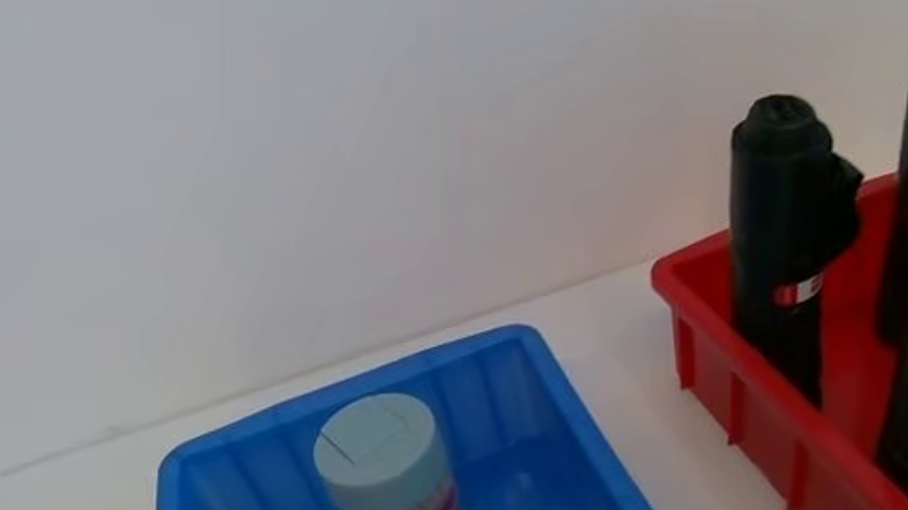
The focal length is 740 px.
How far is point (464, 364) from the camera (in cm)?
34.1
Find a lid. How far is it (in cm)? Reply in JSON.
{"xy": [378, 450], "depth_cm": 27.8}
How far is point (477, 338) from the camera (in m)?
0.346
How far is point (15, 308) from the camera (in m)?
0.371
